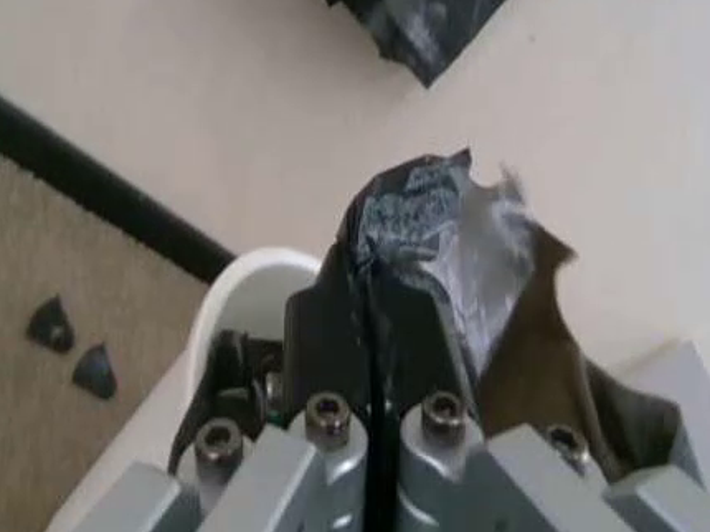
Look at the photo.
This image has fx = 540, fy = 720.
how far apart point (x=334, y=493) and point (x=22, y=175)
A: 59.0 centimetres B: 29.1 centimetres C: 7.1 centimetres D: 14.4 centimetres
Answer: A
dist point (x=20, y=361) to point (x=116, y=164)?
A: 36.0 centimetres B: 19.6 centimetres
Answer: B
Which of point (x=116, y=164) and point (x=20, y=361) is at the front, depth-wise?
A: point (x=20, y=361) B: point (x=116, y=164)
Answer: A
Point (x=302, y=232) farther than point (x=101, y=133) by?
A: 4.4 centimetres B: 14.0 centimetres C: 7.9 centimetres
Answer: B
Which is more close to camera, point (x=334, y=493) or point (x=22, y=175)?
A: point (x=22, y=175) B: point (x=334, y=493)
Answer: B
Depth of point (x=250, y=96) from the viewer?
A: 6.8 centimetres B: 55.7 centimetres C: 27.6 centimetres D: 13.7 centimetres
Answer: B
